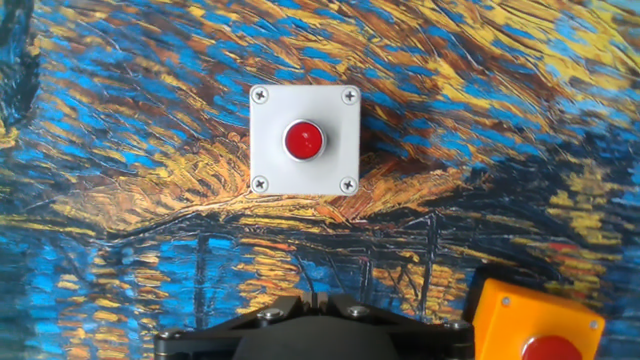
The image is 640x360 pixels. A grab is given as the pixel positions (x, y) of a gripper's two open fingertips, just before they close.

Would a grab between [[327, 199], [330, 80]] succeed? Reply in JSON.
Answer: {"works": true}

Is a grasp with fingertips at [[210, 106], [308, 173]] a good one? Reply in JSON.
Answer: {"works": false, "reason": "finger_hits_object"}

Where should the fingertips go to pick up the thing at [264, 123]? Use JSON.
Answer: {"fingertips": [[246, 140], [368, 141]]}

